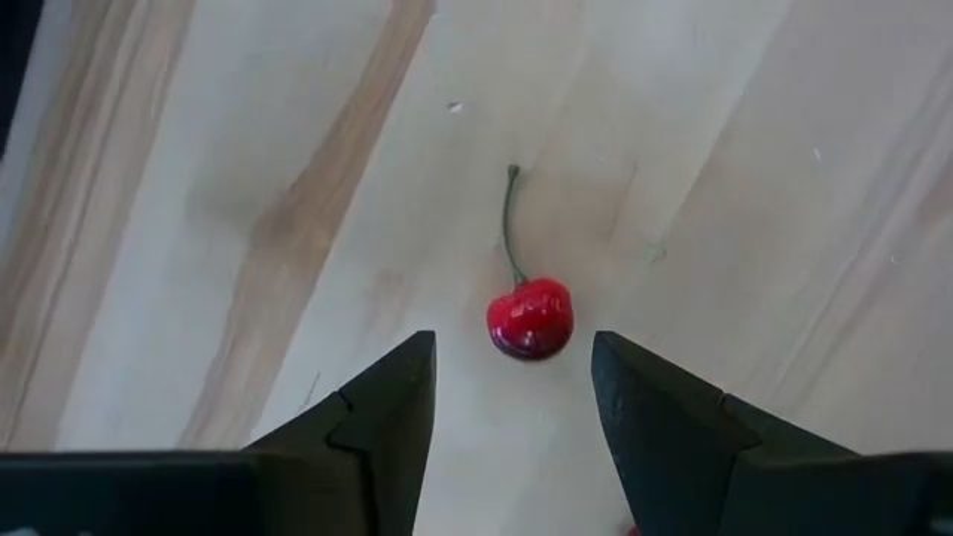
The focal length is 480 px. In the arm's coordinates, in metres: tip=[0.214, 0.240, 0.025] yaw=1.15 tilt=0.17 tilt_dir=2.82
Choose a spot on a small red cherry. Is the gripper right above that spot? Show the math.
Small red cherry: pixel (530, 316)
Going straight down, the gripper lands at: (518, 324)
Error right in the image ~ 0.004 m
Error up in the image ~ 0.002 m
Image right, in the arm's axes = (cos(yaw), sin(yaw)) = (cos(1.15), sin(1.15)) = (0.408, 0.913)
Image up, in the arm's axes = (-sin(yaw), cos(yaw)) = (-0.913, 0.408)
Move = error right * image right + error up * image up = 0.004 * (0.408, 0.913) + 0.002 * (-0.913, 0.408) = (0.000, 0.004) m
New position = tip + move = (0.214, 0.240) + (0.000, 0.004) = (0.214, 0.244) m
Length of the move = sqrt(0.000**2 + 0.004**2) = 0.004 m
Lined up (within 0.02 m)? 0.004 < 0.02, so yes
